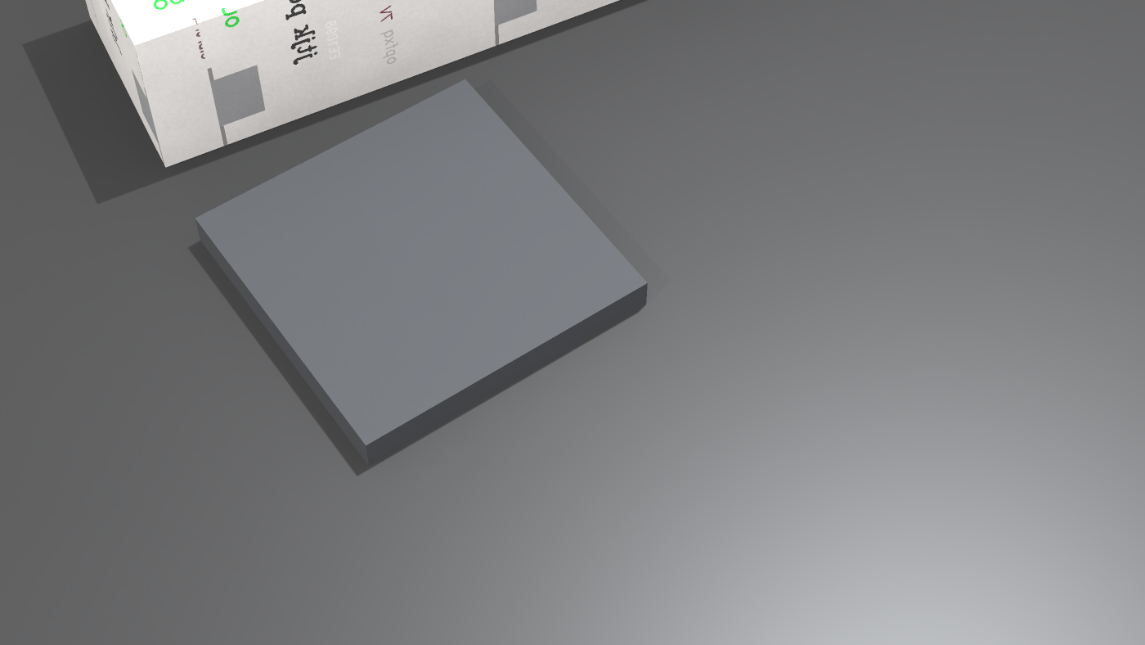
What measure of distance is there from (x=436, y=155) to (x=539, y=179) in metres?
0.02

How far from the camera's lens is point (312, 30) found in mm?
402

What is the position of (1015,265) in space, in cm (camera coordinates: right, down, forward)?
(9.0, -1.2, 40.0)

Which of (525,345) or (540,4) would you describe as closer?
(525,345)

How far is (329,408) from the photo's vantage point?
37.7 centimetres

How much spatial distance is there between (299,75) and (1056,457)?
17.1 centimetres

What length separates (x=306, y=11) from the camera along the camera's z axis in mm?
396

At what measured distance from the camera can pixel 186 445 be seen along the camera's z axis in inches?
14.75

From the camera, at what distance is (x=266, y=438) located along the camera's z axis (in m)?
0.38

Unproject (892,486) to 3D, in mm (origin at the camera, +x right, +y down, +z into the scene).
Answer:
(60, 31, 370)

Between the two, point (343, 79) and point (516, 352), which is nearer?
point (516, 352)

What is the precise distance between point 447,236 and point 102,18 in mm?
90

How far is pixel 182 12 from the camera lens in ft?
1.26

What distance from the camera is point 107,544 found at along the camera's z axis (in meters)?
0.36

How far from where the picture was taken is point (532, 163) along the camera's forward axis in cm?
40.5

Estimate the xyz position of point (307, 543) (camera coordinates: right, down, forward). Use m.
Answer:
(-0.049, 0.041, 0.363)

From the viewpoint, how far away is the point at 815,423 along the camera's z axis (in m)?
0.38

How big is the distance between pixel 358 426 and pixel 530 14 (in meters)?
0.11

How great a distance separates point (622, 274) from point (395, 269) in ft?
0.15

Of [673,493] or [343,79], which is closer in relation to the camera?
[673,493]

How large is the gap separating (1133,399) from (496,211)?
130 millimetres
